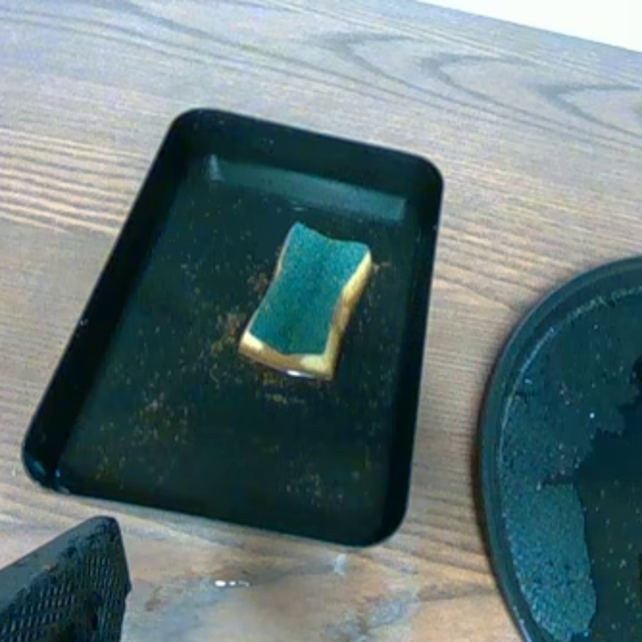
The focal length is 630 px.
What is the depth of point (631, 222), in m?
0.494
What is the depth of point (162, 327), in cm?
37.2
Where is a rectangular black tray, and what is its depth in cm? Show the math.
Location: (170, 427)
Endpoints: (92, 293), (423, 355)
Span in pixels = √((423 − 92)² + (355 − 293)²) = 337 px
Real span ≈ 19.3 cm
Depth = focal length × real span ÷ span in pixels = 630 × 19.3 ÷ 337 = 36.1 cm
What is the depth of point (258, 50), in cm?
51.9
